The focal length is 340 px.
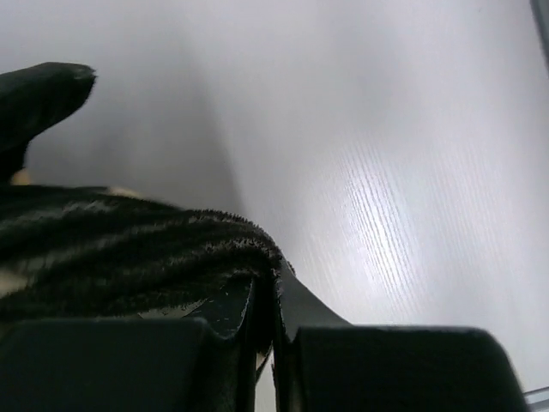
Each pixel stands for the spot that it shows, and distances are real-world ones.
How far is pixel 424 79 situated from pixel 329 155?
0.12 m

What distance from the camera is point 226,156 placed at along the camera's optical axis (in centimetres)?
35.3

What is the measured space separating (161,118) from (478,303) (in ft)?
1.27

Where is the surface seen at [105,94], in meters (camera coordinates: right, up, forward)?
(-0.180, 0.121, 0.355)

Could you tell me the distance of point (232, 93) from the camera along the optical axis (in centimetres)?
34.6

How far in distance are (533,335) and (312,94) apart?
343mm

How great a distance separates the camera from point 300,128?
344 mm

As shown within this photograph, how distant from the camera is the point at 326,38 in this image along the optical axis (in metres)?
0.34

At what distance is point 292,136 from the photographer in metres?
0.35

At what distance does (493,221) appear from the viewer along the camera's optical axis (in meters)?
0.34

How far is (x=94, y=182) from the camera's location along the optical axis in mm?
363

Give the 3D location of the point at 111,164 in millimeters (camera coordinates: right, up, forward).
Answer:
(-177, 48, 362)

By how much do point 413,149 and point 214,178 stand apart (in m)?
0.21

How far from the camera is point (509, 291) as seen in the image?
1.143ft
